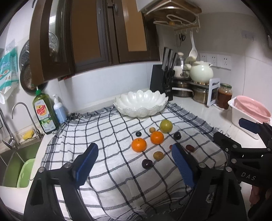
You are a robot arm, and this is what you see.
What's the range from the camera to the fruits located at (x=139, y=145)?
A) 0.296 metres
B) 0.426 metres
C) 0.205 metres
A)
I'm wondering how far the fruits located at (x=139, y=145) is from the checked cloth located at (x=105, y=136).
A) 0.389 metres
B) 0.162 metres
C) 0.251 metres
B)
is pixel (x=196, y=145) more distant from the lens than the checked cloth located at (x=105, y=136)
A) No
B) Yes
A)
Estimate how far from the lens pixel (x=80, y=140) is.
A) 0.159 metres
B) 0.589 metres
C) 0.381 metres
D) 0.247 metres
C)
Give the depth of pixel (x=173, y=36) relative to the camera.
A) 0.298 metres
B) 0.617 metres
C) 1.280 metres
B)
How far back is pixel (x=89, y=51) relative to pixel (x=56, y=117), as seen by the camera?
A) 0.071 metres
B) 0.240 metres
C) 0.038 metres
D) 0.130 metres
D)
